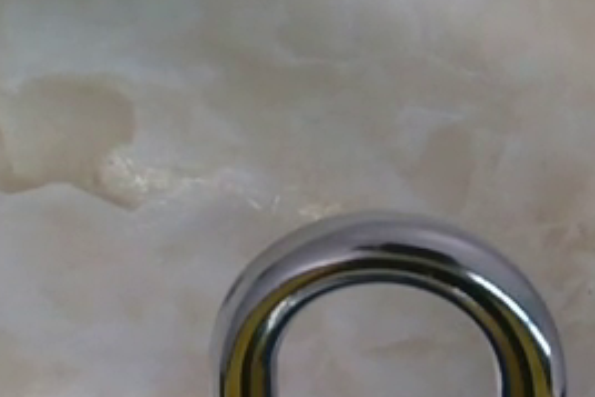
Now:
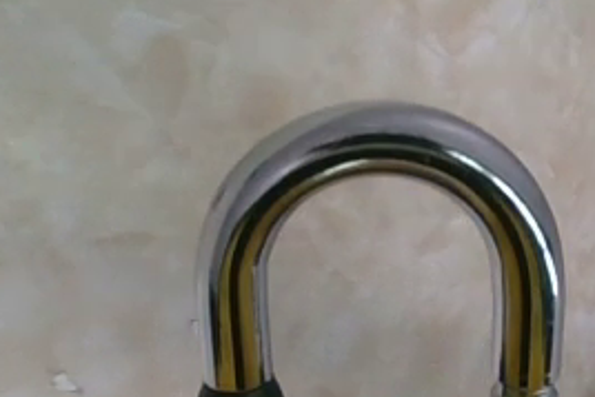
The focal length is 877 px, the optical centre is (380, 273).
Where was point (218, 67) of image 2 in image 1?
[506, 157]
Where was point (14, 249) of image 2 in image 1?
[294, 362]
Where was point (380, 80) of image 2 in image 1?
out of view
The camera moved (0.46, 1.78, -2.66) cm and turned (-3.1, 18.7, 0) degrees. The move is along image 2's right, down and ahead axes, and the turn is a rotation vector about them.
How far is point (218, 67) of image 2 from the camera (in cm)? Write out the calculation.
In image 1: (506, 157)
Lens distortion: small
Corrected for the turn = (506, 157) rotated by (3.1, -18.7, 0) degrees = (217, 107)
Disparity in y = 107 - 67 = 40 px
Pixels from centre = 107 - 273 = -166 px
Depth = (focal length × move down - pixels from centre × move ahead) / disparity = (877 × 1.78 - (-166) × (-2.66)) / 40 = (1561.06 - 441.56) / 40 = 1119.5 / 40 = 28.0 cm
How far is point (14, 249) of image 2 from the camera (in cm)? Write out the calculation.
In image 1: (294, 362)
Lens distortion: small
Corrected for the turn = (294, 362) rotated by (3.1, -18.7, 0) degrees = (-15, 320)
Disparity in y = 320 - 249 = 71 px
Pixels from centre = 320 - 273 = 47 px
Depth = (focal length × move down - pixels from centre × move ahead) / disparity = (877 × 1.78 - 47 × (-2.66)) / 71 = (1561.06 - (-125.02)) / 71 = 1686.08 / 71 = 23.7 cm
